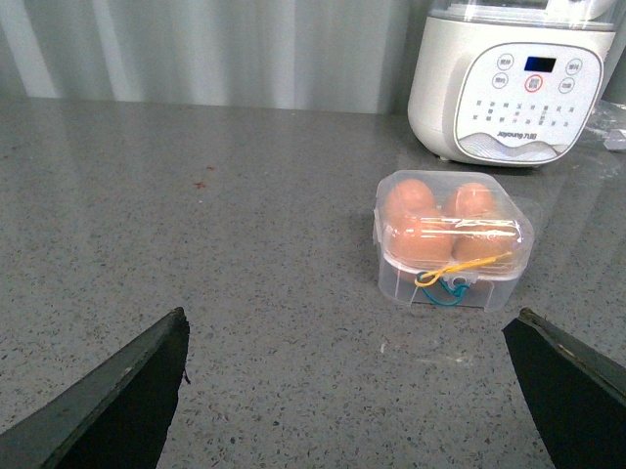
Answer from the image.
Camera-to-point at column 354, row 346 range?
[A] 9.3 inches
[B] 4.8 inches
[C] 2.5 inches
A

Quick one: depth of the point at column 164, row 97?
[A] 28.0 inches
[B] 18.8 inches
A

Depth-wise, which is further back, the point at column 380, row 55 or the point at column 558, row 254?
[A] the point at column 558, row 254
[B] the point at column 380, row 55
B

I'm checking: the point at column 251, row 46 further than 30 inches from the camera?
[A] No
[B] Yes
A

Measure how much further back the point at column 485, row 211 is relative to the point at column 361, row 362.
[A] 2.6 inches
[B] 1.7 inches
B

Please give distance of the point at column 251, row 46 from the point at column 361, row 362.
[A] 5.6 inches
[B] 11.6 inches
[C] 23.9 inches
C

